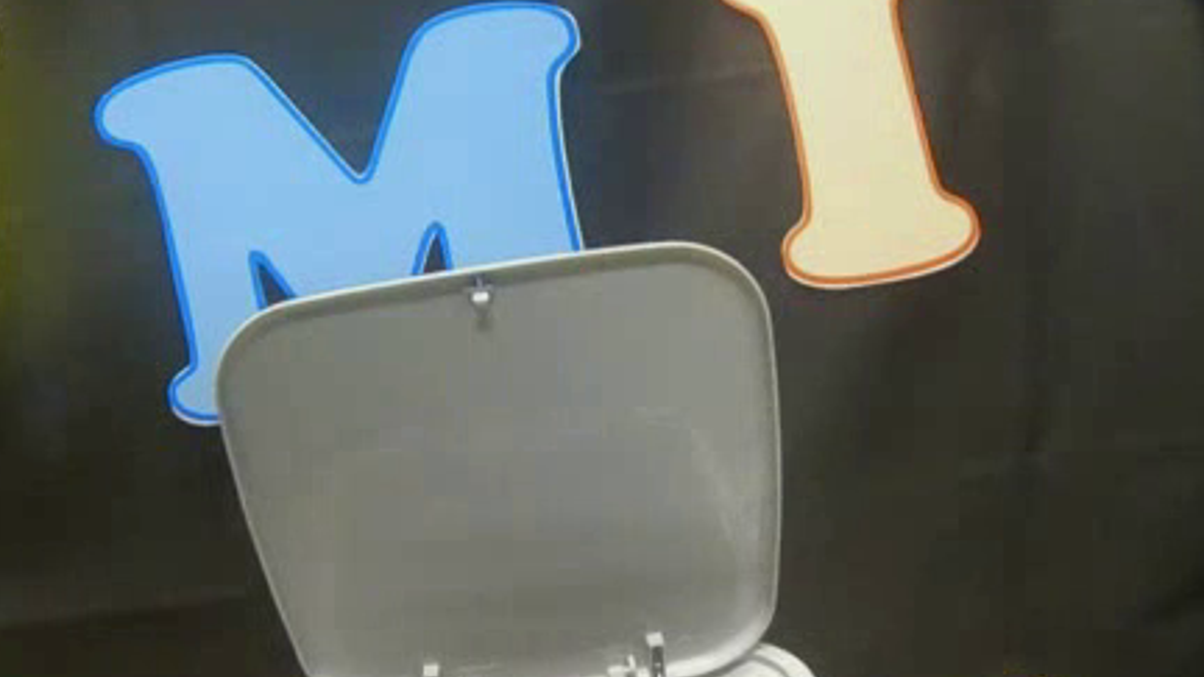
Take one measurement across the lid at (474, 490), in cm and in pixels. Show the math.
Actual span ≈ 19.3 cm
Opposite edges: (250, 524), (779, 444)
Span in pixels = √((779 − 250)² + (524 − 444)²) = 535 px
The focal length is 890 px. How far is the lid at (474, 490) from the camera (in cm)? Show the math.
Depth = focal length × actual span ÷ span in pixels = 890 × 19.3 ÷ 535 = 32.1 cm
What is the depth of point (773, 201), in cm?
58.5
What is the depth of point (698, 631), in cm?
32.4
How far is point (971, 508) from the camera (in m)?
0.618
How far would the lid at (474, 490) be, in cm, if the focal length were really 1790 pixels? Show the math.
Depth = focal length × actual span ÷ span in pixels = 1790 × 19.3 ÷ 535 = 64.6 cm
